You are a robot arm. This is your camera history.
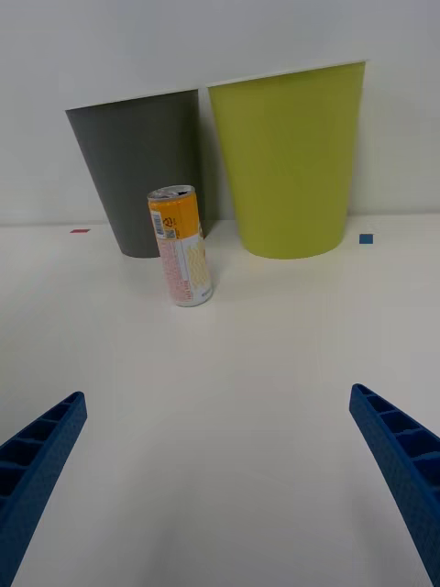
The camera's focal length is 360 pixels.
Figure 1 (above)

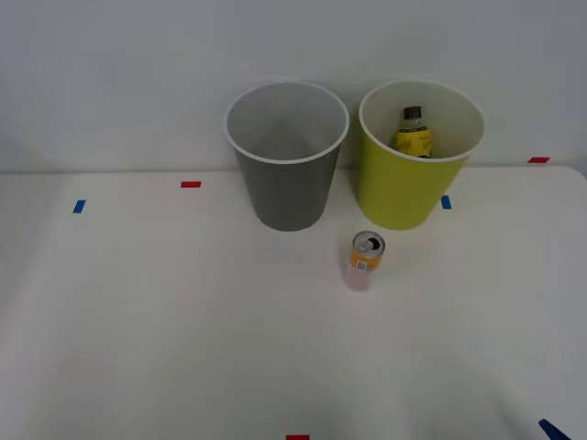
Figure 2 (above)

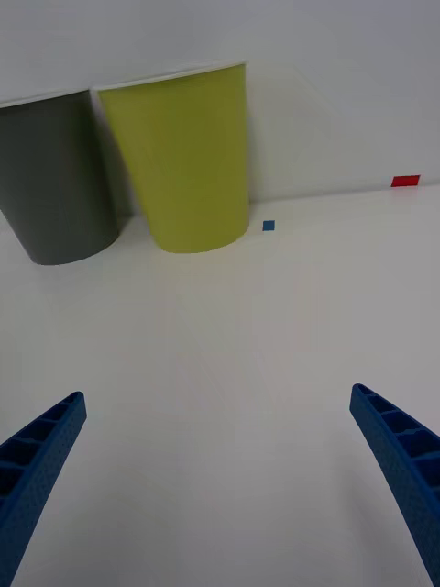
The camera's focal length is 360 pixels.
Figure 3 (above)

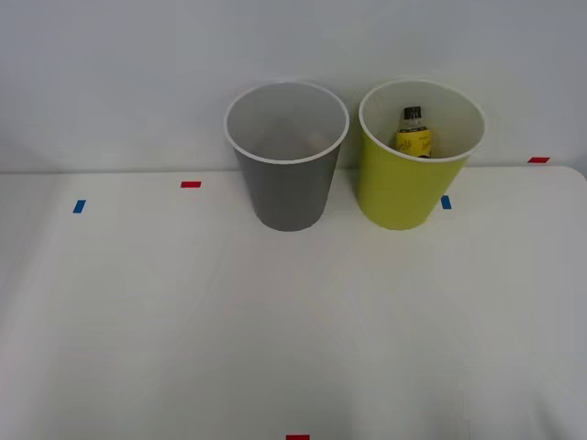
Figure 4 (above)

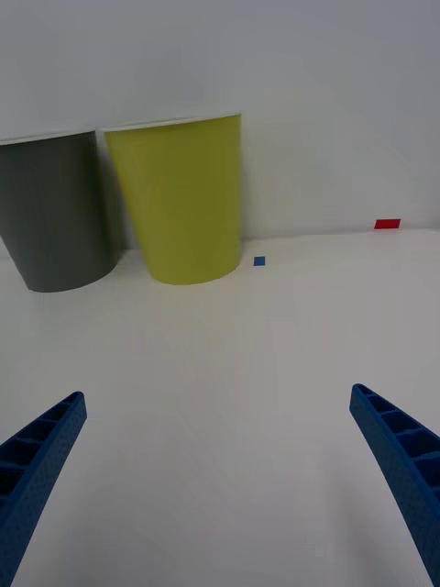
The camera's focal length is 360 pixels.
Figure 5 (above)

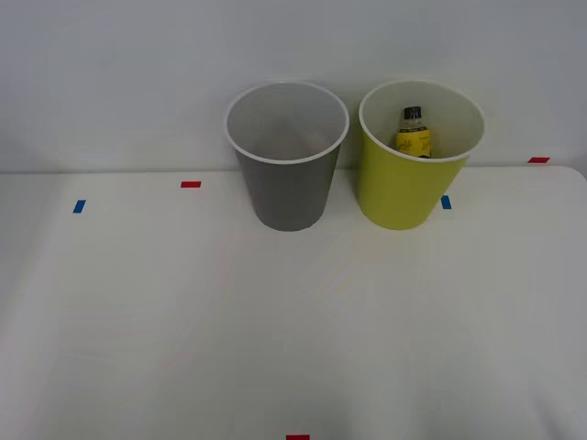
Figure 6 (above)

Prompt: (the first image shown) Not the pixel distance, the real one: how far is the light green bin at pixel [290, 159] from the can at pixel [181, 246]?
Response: Around 17.2 centimeters.

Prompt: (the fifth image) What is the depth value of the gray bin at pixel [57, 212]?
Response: It's about 51.8 centimeters away.

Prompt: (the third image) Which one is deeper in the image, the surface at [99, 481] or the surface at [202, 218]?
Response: The surface at [202, 218] is further.

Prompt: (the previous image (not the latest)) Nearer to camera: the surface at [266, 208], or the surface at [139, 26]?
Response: The surface at [139, 26].

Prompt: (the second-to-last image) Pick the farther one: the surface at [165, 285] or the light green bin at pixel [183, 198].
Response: The surface at [165, 285] is the more distant one.

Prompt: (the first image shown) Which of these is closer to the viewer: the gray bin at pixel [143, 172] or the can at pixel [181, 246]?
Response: The can is closer to the camera.

